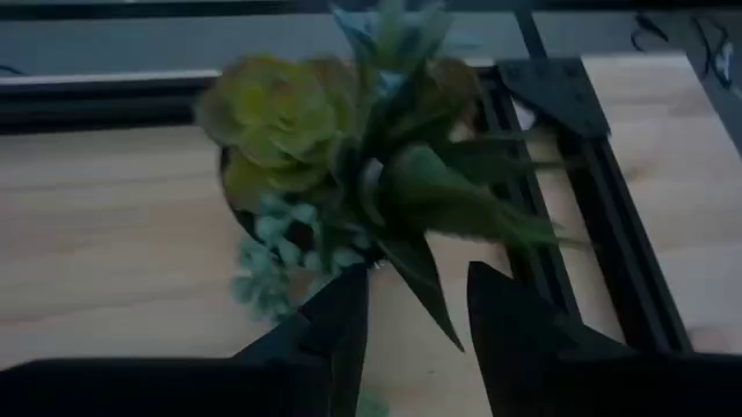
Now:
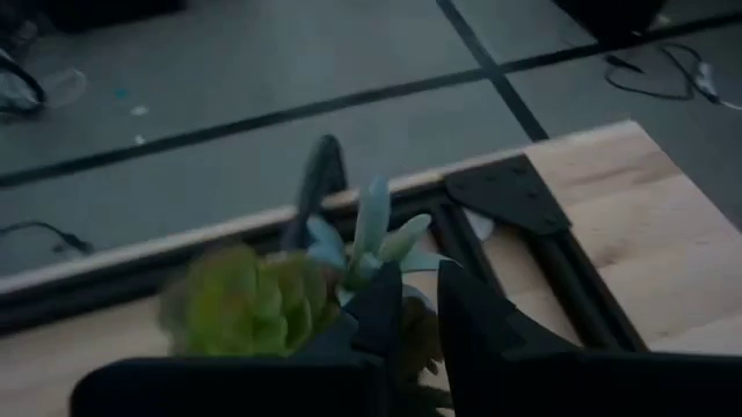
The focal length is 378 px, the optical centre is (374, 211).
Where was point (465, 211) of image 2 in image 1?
[512, 100]
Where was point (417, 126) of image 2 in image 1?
hidden
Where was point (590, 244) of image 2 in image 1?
[617, 158]
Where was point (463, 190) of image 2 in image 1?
[514, 79]
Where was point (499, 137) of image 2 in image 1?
hidden
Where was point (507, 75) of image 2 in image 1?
[533, 12]
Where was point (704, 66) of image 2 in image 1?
[728, 47]
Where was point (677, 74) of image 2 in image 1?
[701, 49]
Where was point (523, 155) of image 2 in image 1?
[577, 58]
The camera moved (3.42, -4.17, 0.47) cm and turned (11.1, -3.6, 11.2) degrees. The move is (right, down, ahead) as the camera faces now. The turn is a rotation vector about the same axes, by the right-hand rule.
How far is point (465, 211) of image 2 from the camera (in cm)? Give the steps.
In image 1: (512, 100)
Lens distortion: small
Corrected for the turn = (512, 100) rotated by (-11.1, 3.6, -11.2) degrees = (516, 148)
Shift in y = 148 - 211 = -63 px
Pixels from centre = 148 - 211 = -63 px
Depth = (focal length * move down - pixels from centre * move ahead) / shift = (378 * (-4.17) - (-63) * 0.47) / (-63) = (-1576.26 - (-29.61)) / (-63) = -1546.65 / (-63) = 24.6 cm
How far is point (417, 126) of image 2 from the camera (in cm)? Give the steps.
In image 1: hidden, so can't triangulate
Depth: about 144.9 cm
